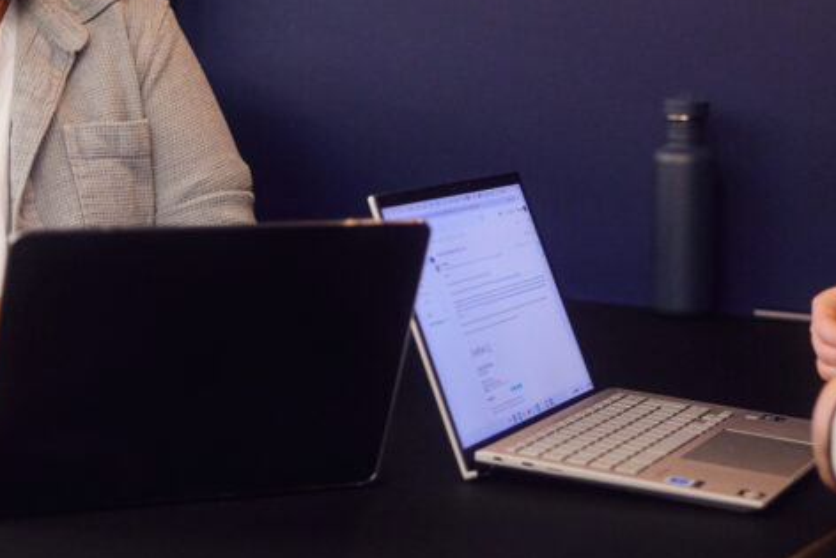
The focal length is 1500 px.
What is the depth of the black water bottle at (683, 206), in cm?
215.2
